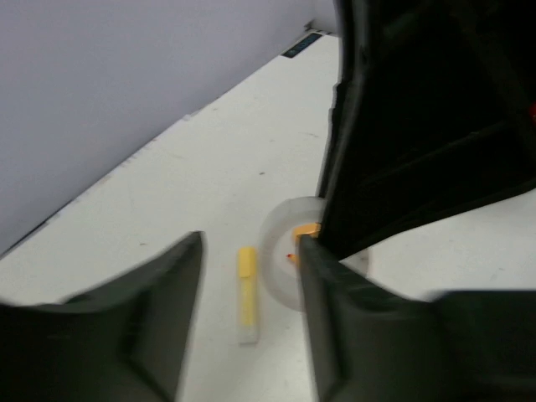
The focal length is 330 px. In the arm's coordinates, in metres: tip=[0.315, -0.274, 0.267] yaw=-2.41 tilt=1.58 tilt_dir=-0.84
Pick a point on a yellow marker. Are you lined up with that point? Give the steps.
Yellow marker: at (248, 320)
Spot straight below the gripper: (299, 373)
Gap right in the picture ≈ -0.053 m
Gap up in the picture ≈ 0.053 m
Picture right, in the arm's axes = (cos(yaw), sin(yaw)) = (cos(-2.41), sin(-2.41)) = (-0.744, -0.668)
Picture up, in the arm's axes = (-sin(yaw), cos(yaw)) = (0.668, -0.744)
Move = gap right × picture right + gap up × picture up = -0.053 × (-0.744, -0.668) + 0.053 × (0.668, -0.744) = (0.075, -0.004) m
Target = tip + move = (0.315, -0.274) + (0.075, -0.004) = (0.390, -0.278) m
Distance to move = √(0.075² + (-0.004)²) = 0.075 m
Lined up (within 0.02 m)? 0.075 ≥ 0.02, so no
